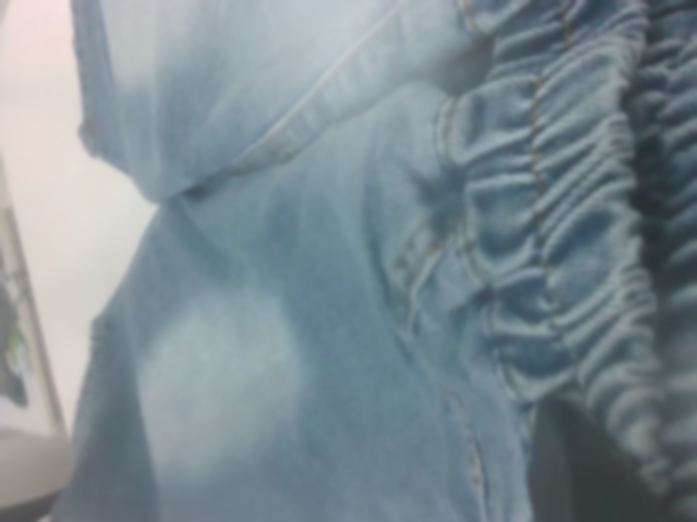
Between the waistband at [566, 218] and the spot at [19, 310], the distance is 186.1 cm.
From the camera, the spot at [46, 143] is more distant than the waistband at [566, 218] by 56.4 cm.
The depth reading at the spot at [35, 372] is 173.2 cm.
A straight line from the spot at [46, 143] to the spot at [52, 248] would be 12.2 cm long.
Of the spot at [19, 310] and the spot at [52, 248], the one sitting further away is the spot at [19, 310].
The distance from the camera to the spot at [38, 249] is 80.8 cm.
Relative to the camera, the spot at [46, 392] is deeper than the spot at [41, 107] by 102.0 cm.
